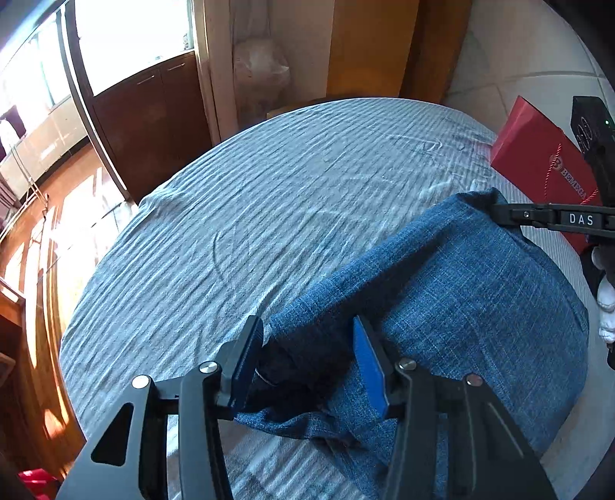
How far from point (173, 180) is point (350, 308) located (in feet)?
0.750

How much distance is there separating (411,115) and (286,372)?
1.444 ft

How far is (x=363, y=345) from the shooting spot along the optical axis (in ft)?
0.308

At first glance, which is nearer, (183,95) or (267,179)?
(267,179)

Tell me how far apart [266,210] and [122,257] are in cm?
14.3

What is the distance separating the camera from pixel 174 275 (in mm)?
165

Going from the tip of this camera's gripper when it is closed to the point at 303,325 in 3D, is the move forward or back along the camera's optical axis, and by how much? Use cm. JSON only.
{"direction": "back", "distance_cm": 2.1}

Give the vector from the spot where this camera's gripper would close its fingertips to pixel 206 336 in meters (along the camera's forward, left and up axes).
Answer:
(0.013, 0.066, -0.014)

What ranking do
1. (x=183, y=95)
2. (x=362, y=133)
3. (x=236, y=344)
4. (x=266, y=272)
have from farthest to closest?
(x=183, y=95) → (x=362, y=133) → (x=266, y=272) → (x=236, y=344)

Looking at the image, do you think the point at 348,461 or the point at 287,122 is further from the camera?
the point at 287,122

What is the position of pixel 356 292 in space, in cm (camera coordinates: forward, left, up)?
(11.4, -2.5, -1.4)

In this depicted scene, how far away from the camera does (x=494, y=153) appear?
28.0 cm

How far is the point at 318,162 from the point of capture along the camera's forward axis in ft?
0.778

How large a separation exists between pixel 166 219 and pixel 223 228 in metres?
0.064

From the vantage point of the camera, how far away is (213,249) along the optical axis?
0.178 m

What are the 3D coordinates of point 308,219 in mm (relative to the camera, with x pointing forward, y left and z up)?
(195, -2, 37)

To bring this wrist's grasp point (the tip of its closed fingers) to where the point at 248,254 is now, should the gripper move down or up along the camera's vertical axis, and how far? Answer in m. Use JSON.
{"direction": "up", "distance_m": 0.042}

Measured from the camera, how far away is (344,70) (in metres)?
0.605

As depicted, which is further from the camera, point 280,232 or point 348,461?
point 280,232

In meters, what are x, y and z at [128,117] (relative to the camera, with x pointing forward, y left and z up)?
(0.691, 0.802, 0.663)

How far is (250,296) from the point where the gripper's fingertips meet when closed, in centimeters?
4.9

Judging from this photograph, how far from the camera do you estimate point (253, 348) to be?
0.095 metres

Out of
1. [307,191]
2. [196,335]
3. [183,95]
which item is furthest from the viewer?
[183,95]

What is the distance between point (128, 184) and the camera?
92.6cm

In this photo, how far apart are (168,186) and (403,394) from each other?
268 mm

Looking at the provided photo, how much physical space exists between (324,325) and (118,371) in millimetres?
158

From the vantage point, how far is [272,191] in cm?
21.2
